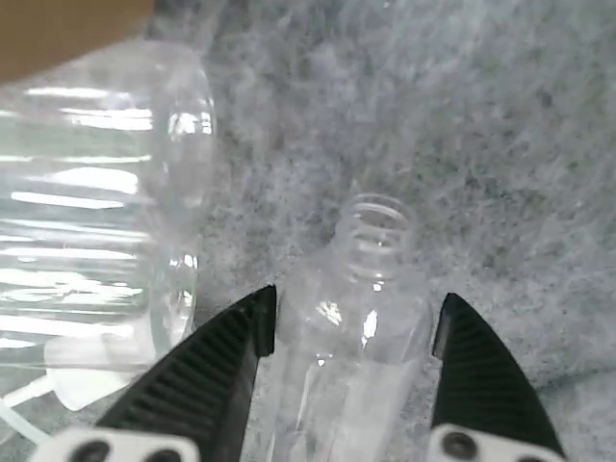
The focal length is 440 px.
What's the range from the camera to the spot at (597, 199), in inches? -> roughly 4.6 inches
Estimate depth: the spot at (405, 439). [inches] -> roughly 7.5 inches
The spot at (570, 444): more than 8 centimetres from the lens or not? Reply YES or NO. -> YES
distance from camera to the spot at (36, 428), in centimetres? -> roughly 20.6 centimetres
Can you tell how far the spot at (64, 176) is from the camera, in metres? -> roughly 0.127 metres
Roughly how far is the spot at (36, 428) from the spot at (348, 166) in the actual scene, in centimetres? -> roughly 19.9 centimetres
